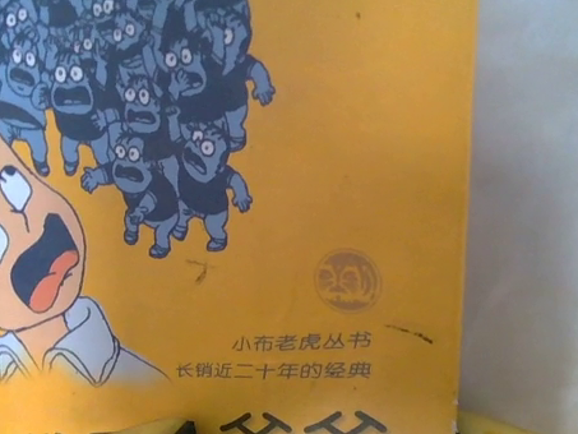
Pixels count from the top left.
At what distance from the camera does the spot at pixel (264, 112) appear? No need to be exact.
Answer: I'd estimate 8 centimetres.
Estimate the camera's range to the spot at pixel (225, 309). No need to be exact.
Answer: The spot at pixel (225, 309) sits about 8 centimetres away.
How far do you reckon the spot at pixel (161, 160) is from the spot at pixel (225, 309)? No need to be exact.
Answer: 3 centimetres or so.
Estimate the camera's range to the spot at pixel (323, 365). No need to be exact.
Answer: It's roughly 8 centimetres from the lens.
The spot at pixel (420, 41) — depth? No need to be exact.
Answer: Roughly 7 centimetres.
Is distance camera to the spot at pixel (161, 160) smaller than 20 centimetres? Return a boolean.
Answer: True
